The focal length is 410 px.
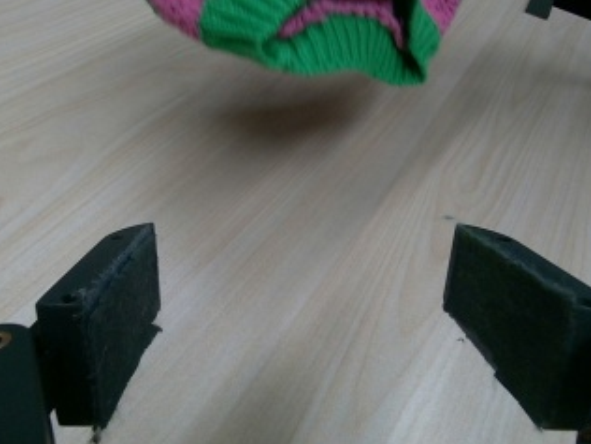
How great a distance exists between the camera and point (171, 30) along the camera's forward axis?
0.866 ft

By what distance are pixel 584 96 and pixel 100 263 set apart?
13.83 inches

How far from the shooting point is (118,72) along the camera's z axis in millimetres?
229

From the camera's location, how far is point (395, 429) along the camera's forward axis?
142mm

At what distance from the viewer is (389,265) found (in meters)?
0.184

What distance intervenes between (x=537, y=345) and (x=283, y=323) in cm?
9.7

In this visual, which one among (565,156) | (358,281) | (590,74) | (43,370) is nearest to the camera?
(43,370)

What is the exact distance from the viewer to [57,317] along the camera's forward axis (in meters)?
0.061

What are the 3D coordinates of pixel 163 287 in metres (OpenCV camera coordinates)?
(-0.052, 0.026, 0.156)

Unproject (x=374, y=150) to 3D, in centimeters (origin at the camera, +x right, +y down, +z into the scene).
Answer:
(4.3, -3.9, 22.8)

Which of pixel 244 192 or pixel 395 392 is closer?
pixel 395 392

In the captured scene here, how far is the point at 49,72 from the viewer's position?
0.218m

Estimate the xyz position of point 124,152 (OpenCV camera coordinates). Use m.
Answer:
(-0.084, -0.034, 0.194)

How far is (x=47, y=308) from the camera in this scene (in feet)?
0.200

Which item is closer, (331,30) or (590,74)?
(331,30)

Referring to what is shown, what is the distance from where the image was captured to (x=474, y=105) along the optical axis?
0.273m

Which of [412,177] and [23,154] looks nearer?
[23,154]

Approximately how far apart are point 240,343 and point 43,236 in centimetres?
9.2

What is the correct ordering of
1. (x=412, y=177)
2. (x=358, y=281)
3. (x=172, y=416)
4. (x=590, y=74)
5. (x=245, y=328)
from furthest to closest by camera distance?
(x=590, y=74) > (x=412, y=177) > (x=358, y=281) > (x=245, y=328) > (x=172, y=416)

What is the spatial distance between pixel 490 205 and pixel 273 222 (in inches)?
4.61

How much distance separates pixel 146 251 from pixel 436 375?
0.401ft

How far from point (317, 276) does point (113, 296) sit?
0.111 metres

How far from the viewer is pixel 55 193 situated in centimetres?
17.2
